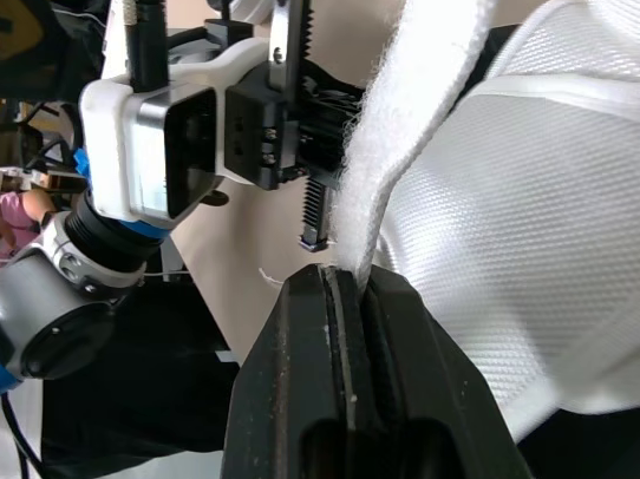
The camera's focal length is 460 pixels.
Distance of the strap at (424, 112) relative to pixel (207, 71)? A rough figure will do. Approx. 13 cm.
Estimate the true distance between pixel (268, 327) and pixel (428, 205). A rough figure will do. Approx. 9 cm.
